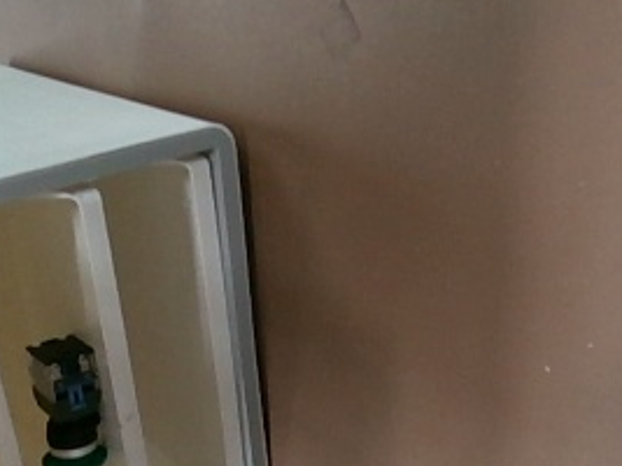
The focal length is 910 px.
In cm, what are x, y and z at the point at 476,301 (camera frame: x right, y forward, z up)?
(7.1, 38.4, -3.0)

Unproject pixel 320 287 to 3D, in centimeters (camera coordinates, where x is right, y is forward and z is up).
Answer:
(0.5, 47.6, -3.0)

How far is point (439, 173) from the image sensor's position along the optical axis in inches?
15.15

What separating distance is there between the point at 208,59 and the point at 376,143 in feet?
0.461

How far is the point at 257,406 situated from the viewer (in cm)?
54.9

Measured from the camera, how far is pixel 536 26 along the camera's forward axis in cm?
32.8

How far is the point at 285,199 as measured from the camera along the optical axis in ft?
1.582

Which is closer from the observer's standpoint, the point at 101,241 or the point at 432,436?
the point at 432,436

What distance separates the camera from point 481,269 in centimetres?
37.8

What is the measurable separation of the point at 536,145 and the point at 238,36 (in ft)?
0.653

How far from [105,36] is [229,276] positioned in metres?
0.195

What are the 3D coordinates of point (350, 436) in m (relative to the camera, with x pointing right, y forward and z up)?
(0.022, 0.487, -0.112)

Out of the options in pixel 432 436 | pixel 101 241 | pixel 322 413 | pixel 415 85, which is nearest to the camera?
pixel 415 85

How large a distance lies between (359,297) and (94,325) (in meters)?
0.150

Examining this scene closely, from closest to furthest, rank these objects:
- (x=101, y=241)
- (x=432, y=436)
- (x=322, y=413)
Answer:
(x=432, y=436) < (x=101, y=241) < (x=322, y=413)

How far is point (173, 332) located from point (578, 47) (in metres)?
0.321

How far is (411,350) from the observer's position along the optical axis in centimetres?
42.8

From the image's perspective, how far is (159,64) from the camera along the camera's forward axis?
21.89 inches

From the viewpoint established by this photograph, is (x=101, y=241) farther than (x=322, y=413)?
No

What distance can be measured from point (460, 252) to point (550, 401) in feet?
0.242

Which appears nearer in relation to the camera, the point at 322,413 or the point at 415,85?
the point at 415,85

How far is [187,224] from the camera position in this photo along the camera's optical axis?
0.513 metres

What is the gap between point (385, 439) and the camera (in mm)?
461
